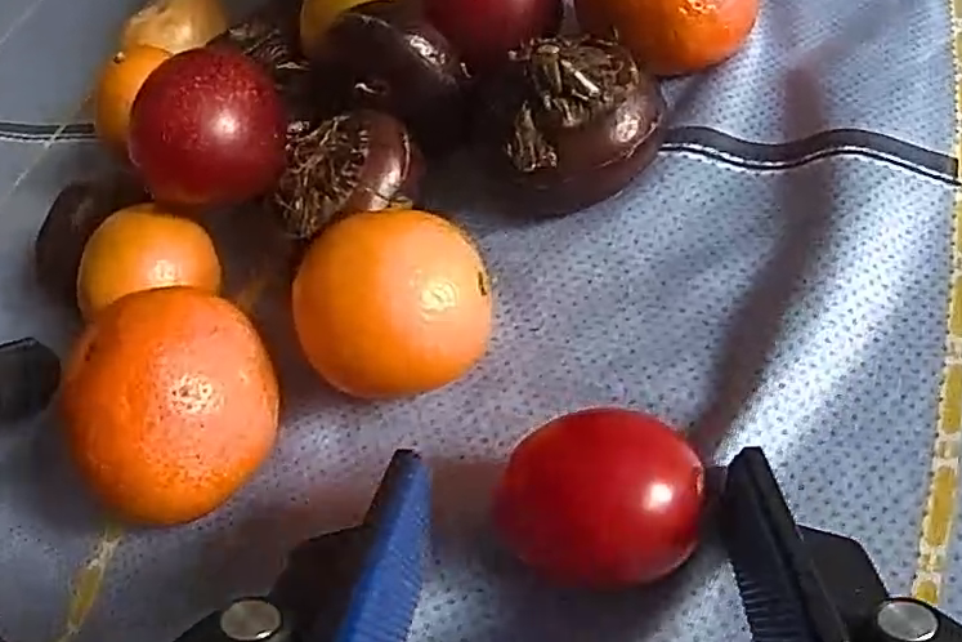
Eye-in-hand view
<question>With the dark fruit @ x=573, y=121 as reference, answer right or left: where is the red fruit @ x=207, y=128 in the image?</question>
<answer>left</answer>
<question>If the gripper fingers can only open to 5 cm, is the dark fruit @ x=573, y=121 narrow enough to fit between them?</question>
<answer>yes</answer>
